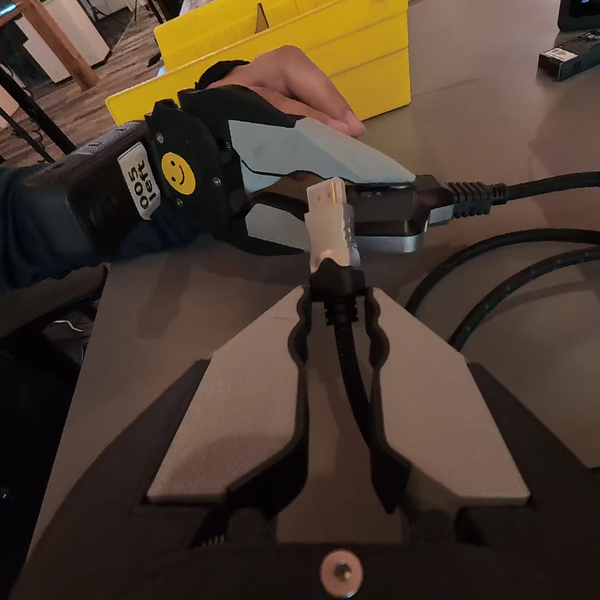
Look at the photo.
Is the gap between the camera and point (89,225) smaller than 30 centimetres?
yep
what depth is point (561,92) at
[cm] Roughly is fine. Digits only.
29
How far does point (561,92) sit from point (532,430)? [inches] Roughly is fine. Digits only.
14
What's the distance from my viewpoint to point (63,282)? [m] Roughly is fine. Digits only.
0.53
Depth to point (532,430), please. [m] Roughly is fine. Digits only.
0.07
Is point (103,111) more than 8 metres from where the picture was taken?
nope
